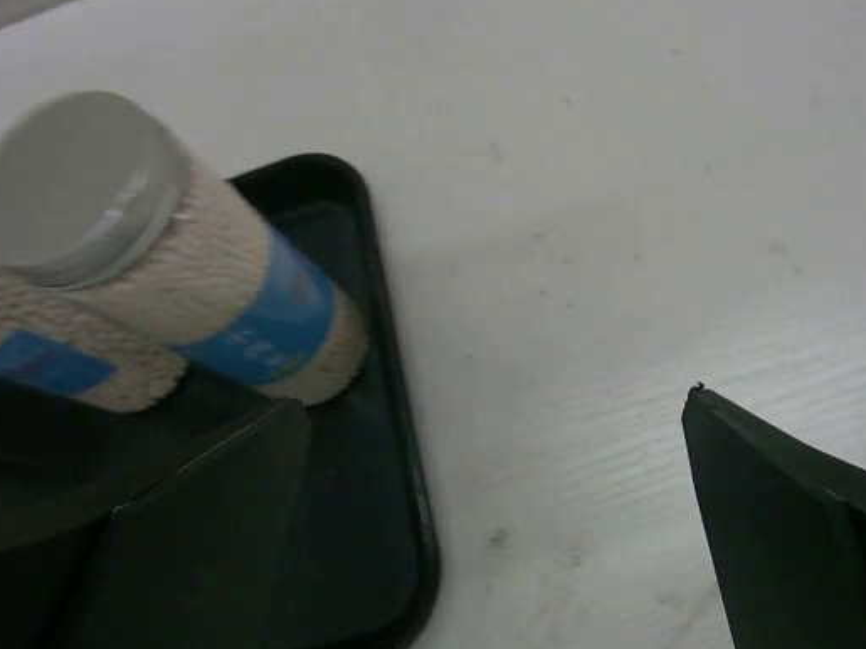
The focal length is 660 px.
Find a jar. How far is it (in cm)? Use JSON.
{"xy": [96, 204], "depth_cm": 17.2}
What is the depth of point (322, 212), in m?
0.352
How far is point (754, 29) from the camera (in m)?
0.342
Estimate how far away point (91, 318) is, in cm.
26.4
